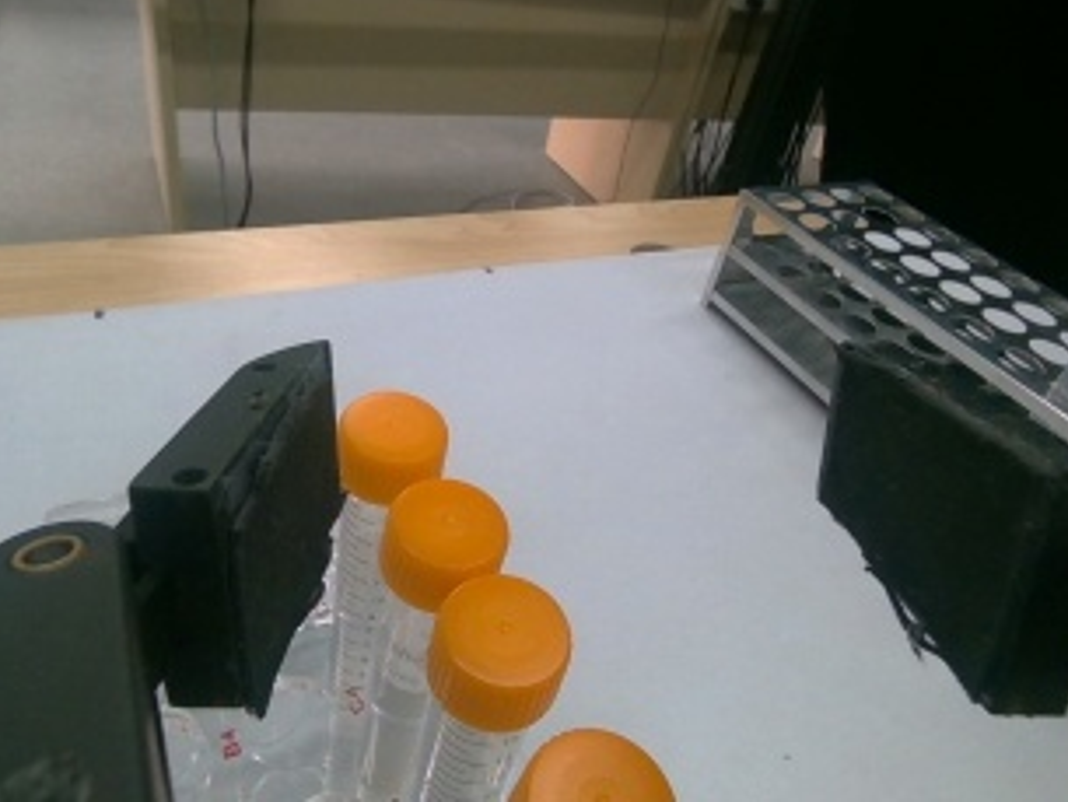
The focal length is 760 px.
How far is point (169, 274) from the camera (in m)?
0.409
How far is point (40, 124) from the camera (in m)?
2.022
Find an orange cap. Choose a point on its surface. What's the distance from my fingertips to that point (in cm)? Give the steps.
Where the fingertips would meet: at (570, 394), depth: about 11.2 cm
Orange cap: at (502, 635), depth: about 11.1 cm
Forward = object depth - fingertip depth = 11.1 - 11.2 = -0.1 cm
Right of the fingertips: about -1.0 cm
Down from the fingertips: about 3.5 cm
Distance = sqrt(forward^2 + right^2 + down^2) = sqrt((-0.1)^2 + (-1.0)^2 + 3.5^2) = 3.6 cm
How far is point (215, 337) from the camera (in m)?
0.344
